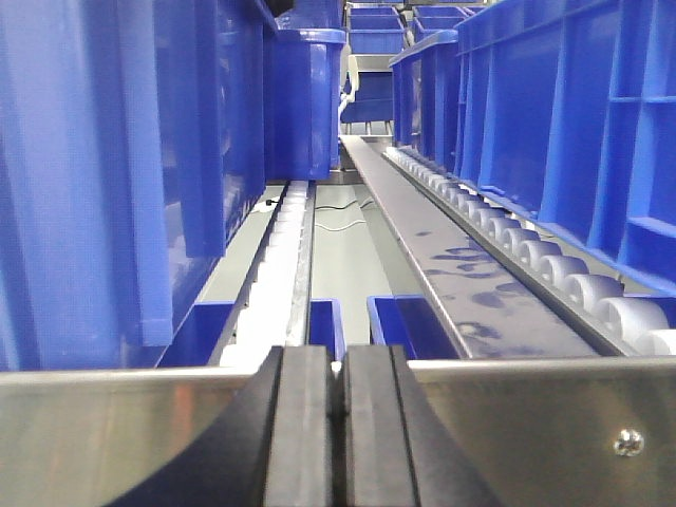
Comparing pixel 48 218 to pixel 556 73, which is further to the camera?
pixel 556 73

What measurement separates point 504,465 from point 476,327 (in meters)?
0.06

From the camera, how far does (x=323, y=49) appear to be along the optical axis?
57.9cm

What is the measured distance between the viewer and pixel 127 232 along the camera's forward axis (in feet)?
0.63

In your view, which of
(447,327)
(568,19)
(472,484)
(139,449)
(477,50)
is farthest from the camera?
(477,50)

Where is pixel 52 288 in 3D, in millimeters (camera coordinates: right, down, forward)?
(-91, 19, 176)

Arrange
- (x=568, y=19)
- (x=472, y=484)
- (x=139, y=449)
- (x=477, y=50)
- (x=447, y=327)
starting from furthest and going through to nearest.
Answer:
(x=477, y=50), (x=568, y=19), (x=447, y=327), (x=139, y=449), (x=472, y=484)

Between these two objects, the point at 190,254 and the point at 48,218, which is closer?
the point at 48,218

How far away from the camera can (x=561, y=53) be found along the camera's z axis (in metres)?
0.32

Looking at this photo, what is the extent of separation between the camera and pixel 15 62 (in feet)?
0.51

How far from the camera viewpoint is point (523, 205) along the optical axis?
415 millimetres

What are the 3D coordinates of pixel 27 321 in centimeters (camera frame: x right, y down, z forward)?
(-9.9, 3.0, 17.6)

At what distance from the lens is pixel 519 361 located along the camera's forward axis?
0.547ft

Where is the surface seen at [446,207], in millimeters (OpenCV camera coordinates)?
(113, -22, 489)

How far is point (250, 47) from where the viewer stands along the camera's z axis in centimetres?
42.0

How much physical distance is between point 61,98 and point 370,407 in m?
0.13

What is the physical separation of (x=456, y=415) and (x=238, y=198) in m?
0.27

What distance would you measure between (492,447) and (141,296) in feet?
0.44

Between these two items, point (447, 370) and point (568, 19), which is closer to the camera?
point (447, 370)

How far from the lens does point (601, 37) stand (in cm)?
27.8

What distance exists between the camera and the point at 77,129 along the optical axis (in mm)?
161

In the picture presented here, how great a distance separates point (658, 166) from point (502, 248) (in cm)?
9.2

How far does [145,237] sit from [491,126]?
36.2 centimetres
